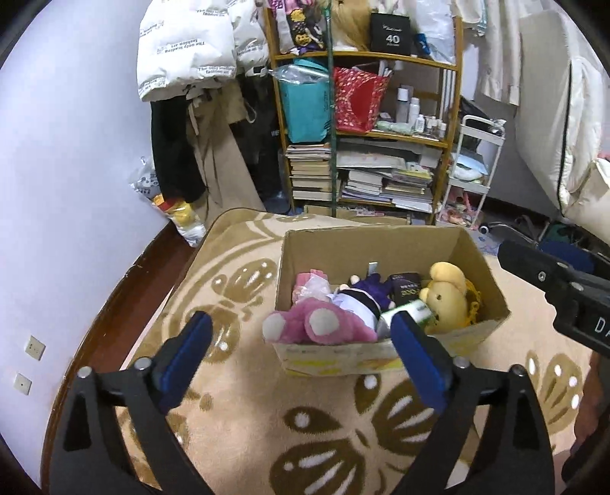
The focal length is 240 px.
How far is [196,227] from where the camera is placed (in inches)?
40.65

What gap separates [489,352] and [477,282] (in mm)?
127

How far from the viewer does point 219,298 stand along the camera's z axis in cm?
36.4

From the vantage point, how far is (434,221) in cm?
100.4

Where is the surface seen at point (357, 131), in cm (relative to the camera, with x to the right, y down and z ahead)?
(21.4, -44.8, 80.1)

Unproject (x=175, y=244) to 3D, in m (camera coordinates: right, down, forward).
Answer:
(-0.690, -0.021, 1.163)

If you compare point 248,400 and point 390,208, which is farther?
point 390,208

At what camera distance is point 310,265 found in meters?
0.32

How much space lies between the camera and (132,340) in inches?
30.97

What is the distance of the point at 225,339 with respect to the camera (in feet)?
0.99

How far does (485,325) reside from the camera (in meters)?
0.17

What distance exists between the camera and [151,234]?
3.361 feet

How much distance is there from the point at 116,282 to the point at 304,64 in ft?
4.01

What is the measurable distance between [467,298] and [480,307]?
0.02 m

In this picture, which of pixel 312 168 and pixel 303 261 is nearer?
pixel 303 261

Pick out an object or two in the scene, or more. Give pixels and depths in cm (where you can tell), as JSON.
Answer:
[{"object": "purple-dressed doll", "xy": [362, 297], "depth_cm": 27.7}, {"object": "black packet", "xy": [406, 291], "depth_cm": 30.2}, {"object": "cluttered wooden shelf", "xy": [365, 126], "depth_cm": 79.1}, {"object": "pink plush bear", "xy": [316, 327], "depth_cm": 15.4}, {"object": "open cardboard box", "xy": [385, 237], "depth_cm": 28.4}, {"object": "green tissue pack", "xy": [410, 310]}]

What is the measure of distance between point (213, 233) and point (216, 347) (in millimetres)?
365

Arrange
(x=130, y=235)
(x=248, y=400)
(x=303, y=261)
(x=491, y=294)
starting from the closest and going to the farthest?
(x=491, y=294)
(x=248, y=400)
(x=303, y=261)
(x=130, y=235)
